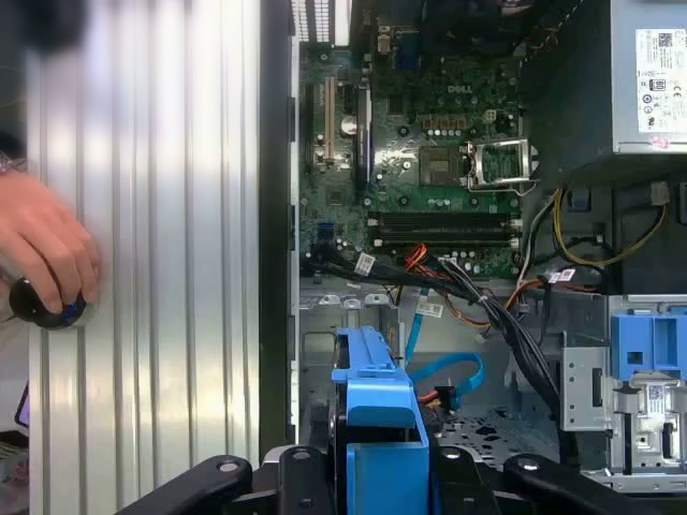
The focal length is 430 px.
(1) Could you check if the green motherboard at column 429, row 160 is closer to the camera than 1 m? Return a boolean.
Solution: True
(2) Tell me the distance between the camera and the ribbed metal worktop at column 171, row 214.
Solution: Approx. 0.463 m
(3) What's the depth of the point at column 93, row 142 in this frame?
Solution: Approx. 0.461 m
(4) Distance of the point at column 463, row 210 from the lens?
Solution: Approx. 0.451 m
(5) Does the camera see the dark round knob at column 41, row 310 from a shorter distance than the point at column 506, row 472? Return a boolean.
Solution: False
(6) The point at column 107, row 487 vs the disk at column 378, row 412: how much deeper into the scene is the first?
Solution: Approx. 0.343 m
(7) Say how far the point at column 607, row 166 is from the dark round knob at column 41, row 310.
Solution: Approx. 0.530 m
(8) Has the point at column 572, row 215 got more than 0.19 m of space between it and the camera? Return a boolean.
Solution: True
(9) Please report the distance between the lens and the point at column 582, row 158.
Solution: Approx. 0.352 m
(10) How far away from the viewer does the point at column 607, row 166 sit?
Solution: Approx. 0.352 m
